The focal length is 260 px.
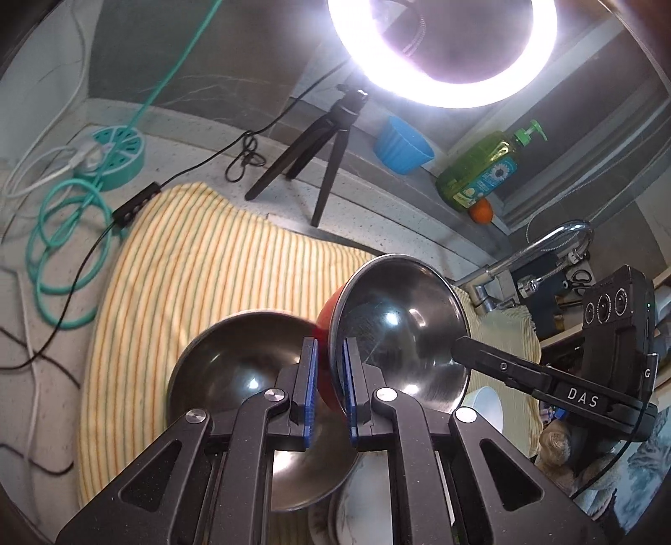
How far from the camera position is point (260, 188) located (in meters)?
0.329

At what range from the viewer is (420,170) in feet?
1.701

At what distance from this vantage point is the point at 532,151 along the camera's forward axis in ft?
1.631

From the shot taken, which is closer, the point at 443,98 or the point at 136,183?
the point at 443,98

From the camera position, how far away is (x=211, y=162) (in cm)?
33.9

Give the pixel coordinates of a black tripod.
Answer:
(319, 143)

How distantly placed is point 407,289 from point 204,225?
0.719 feet

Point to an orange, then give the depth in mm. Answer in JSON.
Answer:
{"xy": [480, 210], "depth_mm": 537}

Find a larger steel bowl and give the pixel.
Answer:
[235, 356]

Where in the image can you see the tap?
(533, 256)

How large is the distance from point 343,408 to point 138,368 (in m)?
0.176

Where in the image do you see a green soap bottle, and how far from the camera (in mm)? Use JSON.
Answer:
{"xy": [482, 172], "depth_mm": 418}

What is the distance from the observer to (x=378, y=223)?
0.484m

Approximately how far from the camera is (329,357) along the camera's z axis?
4.45 inches

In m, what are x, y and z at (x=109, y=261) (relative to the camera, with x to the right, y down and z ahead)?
(-0.242, -0.019, 0.205)

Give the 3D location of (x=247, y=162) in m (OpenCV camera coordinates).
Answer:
(-0.101, -0.141, 0.279)

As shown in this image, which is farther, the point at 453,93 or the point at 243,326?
the point at 453,93

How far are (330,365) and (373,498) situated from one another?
20.3 cm

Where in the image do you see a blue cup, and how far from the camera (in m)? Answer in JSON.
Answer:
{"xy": [403, 145], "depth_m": 0.379}

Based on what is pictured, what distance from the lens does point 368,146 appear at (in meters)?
0.434

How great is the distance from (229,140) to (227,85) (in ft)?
0.303

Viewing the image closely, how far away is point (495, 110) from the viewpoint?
38.8cm
